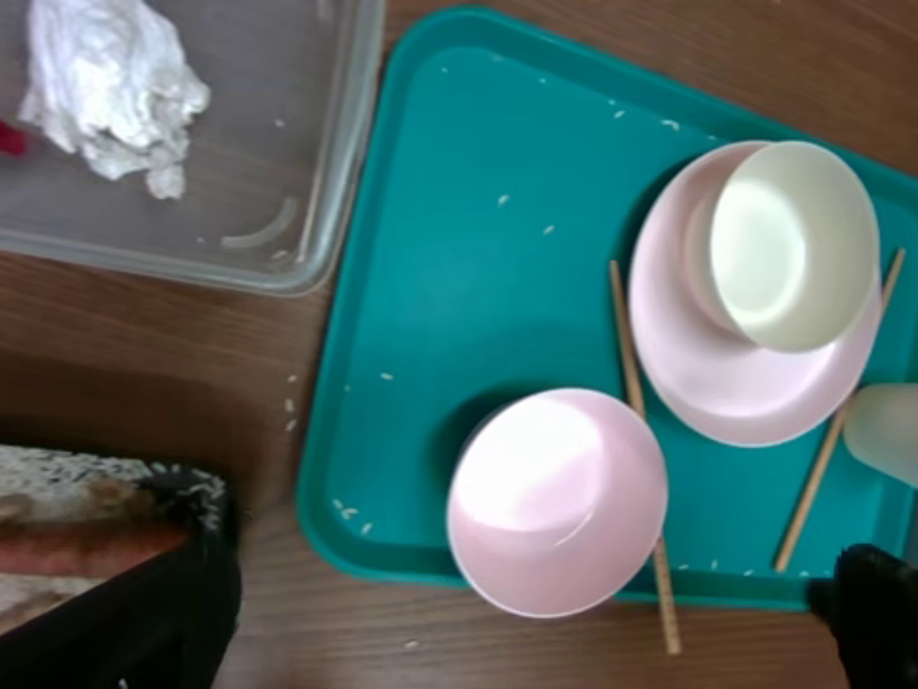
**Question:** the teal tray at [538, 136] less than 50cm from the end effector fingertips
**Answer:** Yes

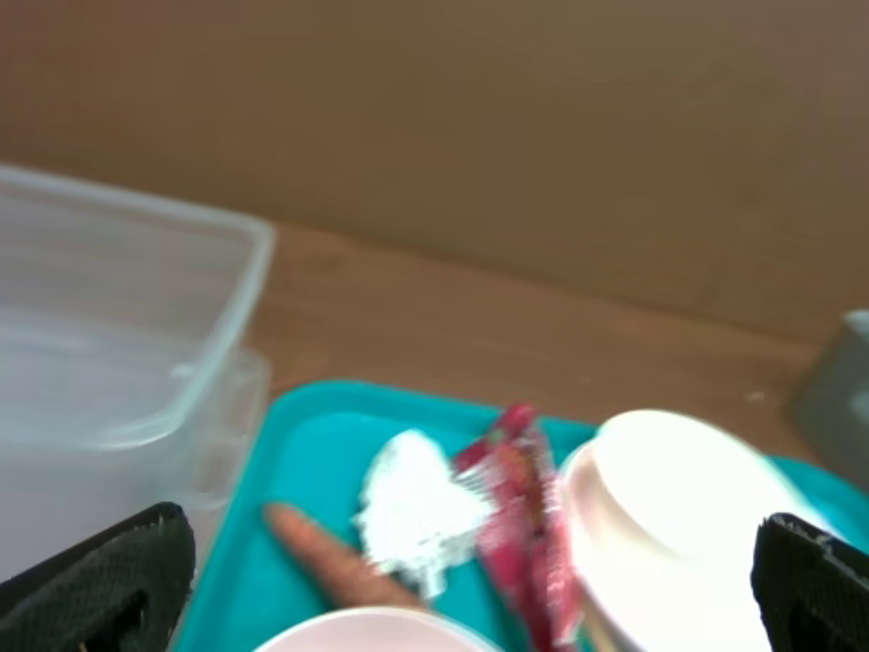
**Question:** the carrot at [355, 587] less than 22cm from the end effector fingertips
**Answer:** Yes

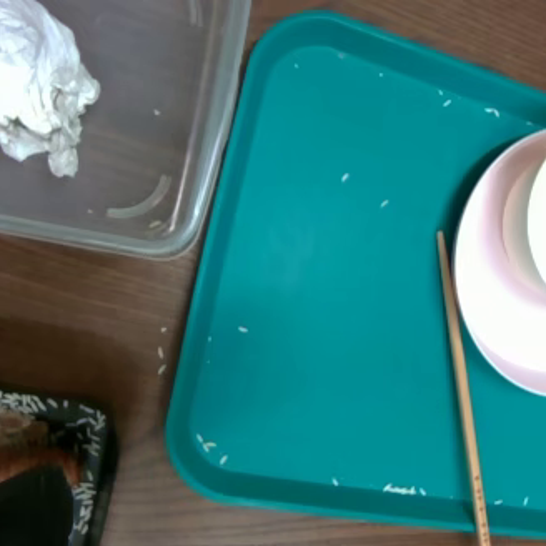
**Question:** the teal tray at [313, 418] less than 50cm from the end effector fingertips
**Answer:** Yes

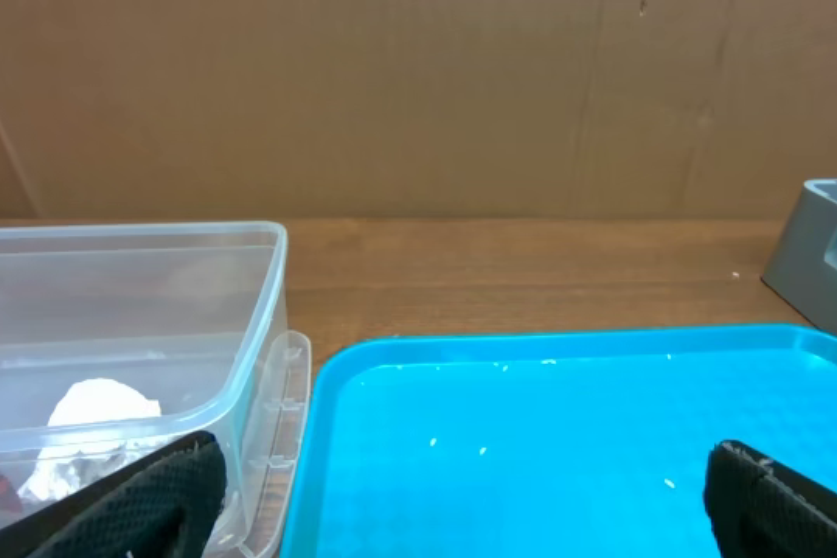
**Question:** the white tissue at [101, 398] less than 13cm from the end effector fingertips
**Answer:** No

